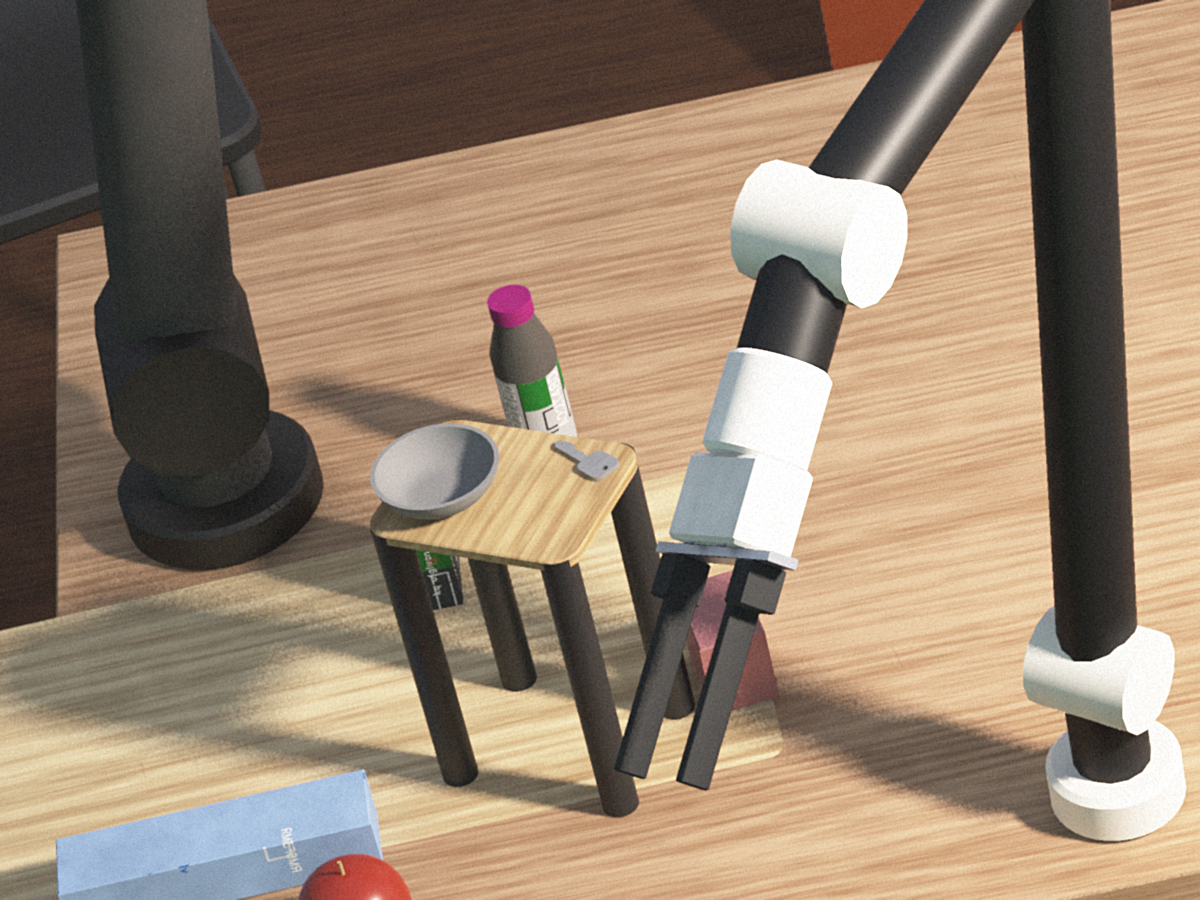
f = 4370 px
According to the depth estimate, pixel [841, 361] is 304cm from the camera.
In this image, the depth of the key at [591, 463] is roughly 266cm.
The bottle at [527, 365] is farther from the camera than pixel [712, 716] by 77cm.
